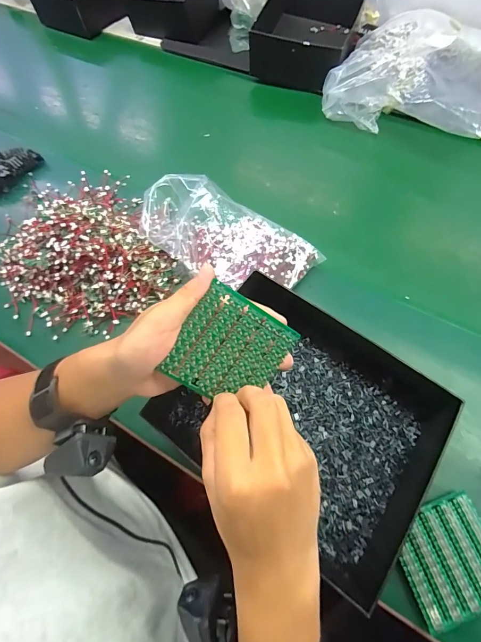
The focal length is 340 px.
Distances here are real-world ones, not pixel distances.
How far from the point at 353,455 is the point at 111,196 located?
50.4 centimetres

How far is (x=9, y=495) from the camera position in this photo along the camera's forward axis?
31.7 centimetres

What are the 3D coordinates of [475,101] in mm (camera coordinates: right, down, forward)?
(375, -350, 479)

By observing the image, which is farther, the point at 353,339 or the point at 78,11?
the point at 78,11

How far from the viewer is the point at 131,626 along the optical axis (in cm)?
32.3

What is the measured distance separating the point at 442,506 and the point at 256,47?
775 mm

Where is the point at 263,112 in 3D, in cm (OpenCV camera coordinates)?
(5.6, -48.0, 71.2)

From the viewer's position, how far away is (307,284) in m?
0.450

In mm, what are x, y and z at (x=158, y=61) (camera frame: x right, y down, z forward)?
(-196, -631, 748)

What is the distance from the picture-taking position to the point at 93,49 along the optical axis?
2.554 ft

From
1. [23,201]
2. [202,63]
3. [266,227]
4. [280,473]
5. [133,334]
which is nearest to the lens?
[280,473]

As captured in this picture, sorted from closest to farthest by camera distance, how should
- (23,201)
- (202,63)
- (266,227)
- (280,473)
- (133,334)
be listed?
(280,473)
(133,334)
(266,227)
(23,201)
(202,63)

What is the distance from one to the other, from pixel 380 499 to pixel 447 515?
0.073m

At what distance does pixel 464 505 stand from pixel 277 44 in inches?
29.63

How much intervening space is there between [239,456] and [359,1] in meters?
0.952

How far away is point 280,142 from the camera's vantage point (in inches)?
29.00

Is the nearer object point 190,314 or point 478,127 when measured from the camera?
point 190,314

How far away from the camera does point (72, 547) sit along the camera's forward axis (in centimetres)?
34.8

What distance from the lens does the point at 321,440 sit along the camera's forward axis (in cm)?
34.7

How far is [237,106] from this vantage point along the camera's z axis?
759mm

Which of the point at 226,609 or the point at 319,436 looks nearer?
the point at 226,609

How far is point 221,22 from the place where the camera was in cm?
77.3

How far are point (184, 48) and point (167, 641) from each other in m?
1.031
